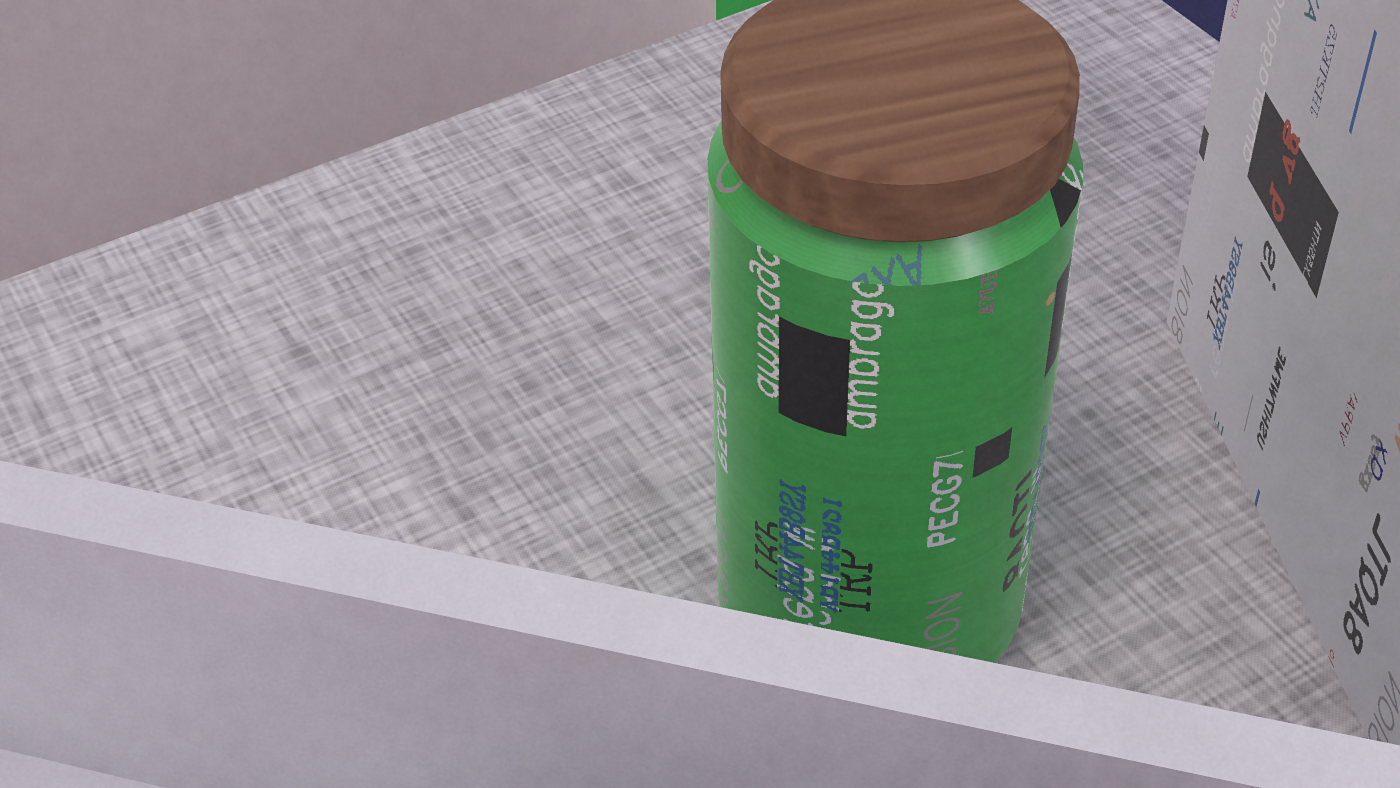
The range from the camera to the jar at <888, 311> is 32.0 cm.
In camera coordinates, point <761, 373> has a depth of 34.3 cm.
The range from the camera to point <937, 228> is 31.1 cm.
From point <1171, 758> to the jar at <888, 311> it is 8.0 cm.
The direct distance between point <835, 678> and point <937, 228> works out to 7.1 cm.
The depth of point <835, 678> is 31.2 cm.
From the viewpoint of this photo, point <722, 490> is 38.1 cm away.
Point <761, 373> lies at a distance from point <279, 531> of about 8.4 cm.
